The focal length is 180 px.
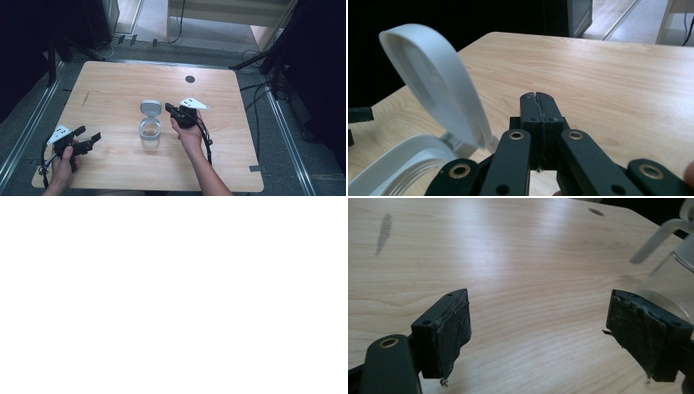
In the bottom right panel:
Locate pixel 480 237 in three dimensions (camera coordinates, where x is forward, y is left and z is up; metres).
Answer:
(0.235, 0.054, 0.078)

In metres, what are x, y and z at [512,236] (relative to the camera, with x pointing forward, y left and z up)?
(0.259, 0.013, 0.087)

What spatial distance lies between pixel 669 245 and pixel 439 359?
582 millimetres

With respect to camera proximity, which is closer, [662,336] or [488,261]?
[662,336]

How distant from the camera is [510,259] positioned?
0.217 metres

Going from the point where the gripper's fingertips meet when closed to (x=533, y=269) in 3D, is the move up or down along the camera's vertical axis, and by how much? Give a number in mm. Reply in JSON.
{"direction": "up", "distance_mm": 40}

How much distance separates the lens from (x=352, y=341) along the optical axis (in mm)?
109

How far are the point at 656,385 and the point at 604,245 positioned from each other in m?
0.256

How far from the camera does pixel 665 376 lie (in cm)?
6.9

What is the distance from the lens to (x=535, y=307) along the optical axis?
0.559 ft

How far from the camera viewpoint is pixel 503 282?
0.184m

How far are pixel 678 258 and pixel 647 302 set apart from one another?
0.147 m

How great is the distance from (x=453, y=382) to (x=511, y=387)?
3.6 centimetres

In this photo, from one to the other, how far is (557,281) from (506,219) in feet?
0.515

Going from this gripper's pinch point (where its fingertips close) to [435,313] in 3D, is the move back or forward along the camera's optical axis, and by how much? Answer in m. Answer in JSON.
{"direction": "back", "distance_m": 0.044}

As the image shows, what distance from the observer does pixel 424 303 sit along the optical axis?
0.141 metres

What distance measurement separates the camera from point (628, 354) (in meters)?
0.159

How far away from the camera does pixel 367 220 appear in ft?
0.647

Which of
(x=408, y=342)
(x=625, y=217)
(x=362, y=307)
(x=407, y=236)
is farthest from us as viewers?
(x=625, y=217)

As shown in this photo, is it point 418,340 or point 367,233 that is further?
point 367,233

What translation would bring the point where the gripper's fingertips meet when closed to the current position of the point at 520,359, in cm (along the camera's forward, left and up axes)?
(1.6, 1.0, -3.9)

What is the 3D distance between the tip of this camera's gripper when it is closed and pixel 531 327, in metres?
0.044

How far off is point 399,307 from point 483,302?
0.208 ft

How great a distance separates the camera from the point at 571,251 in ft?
0.909

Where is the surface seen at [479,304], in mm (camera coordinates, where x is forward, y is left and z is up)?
(155, 37, -7)

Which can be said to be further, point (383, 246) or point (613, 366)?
point (383, 246)

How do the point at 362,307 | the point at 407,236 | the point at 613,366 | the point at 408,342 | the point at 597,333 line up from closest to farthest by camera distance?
the point at 408,342 < the point at 362,307 < the point at 613,366 < the point at 597,333 < the point at 407,236
